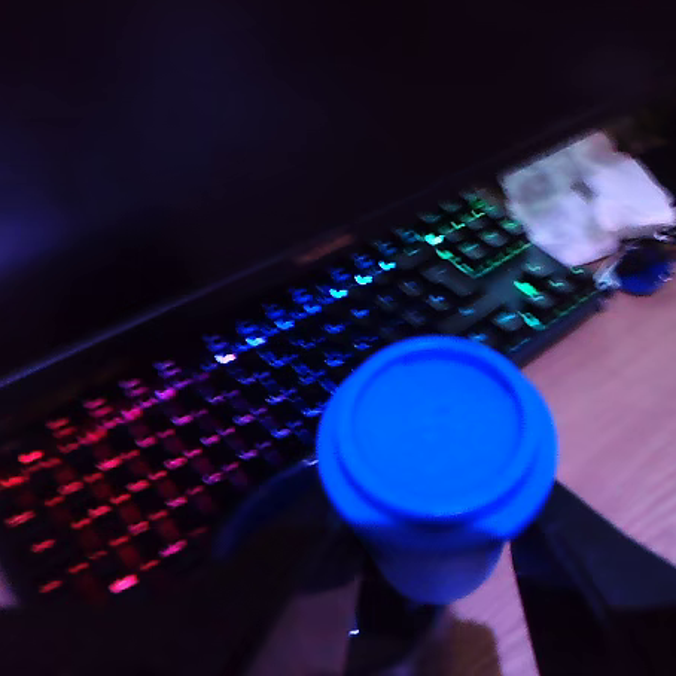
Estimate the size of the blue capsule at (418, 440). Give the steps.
Actual size ≈ 3.4 cm
Edges: (352, 374), (514, 536)
Size in pixels = sqrt((514 - 352)^2 + (536 - 374)^2) = 229 px
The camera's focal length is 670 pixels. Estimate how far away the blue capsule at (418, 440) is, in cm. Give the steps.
Distance = focal length * actual size / size in pixels = 670 * 3.4 / 229 = 9.9 cm
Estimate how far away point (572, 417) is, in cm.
38.4
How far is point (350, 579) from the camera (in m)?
0.108
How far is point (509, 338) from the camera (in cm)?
38.5
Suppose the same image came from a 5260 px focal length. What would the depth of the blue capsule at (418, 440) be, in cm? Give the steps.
Distance = focal length * actual size / size in pixels = 5260 * 3.4 / 229 = 78.1 cm
